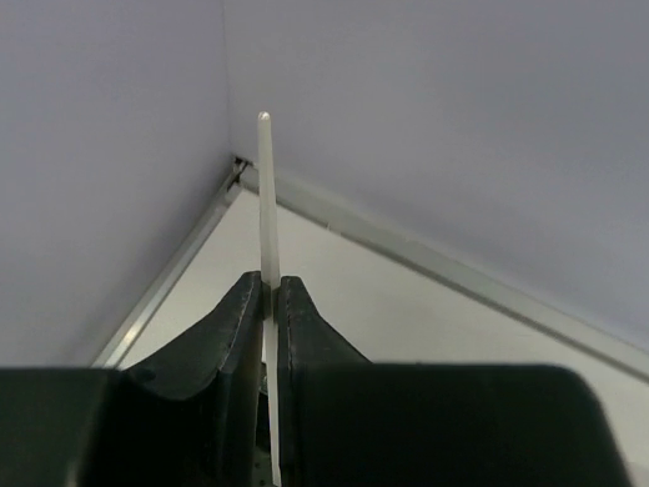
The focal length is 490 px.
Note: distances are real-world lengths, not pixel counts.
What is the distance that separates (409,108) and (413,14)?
0.248 feet

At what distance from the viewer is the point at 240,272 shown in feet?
1.476

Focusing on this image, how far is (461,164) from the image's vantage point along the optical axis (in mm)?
389

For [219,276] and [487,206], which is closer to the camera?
[487,206]

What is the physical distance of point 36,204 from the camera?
0.283 m

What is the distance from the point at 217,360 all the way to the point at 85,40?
0.250m

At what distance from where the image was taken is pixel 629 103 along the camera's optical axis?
11.41 inches

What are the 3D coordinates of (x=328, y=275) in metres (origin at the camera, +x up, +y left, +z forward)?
(-0.029, -0.003, 0.456)

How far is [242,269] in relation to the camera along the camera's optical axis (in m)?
0.452

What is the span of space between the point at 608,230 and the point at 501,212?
0.077 metres

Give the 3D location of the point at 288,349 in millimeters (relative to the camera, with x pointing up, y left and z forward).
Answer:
(-19, 7, 89)

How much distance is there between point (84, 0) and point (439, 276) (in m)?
0.368

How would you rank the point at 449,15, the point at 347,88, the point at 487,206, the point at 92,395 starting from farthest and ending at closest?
the point at 487,206
the point at 347,88
the point at 449,15
the point at 92,395

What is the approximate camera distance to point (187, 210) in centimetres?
48.1

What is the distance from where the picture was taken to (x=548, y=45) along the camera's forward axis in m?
0.283

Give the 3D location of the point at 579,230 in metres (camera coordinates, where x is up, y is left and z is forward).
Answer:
(0.010, -0.196, 0.388)

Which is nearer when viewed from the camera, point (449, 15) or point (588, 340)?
point (449, 15)

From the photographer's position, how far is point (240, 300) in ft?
0.386

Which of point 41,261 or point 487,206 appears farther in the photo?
point 487,206

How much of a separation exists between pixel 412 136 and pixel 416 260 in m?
0.140

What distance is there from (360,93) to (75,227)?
9.13 inches

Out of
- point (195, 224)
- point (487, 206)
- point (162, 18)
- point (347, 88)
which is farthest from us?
point (195, 224)

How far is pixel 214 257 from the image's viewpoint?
1.491 feet
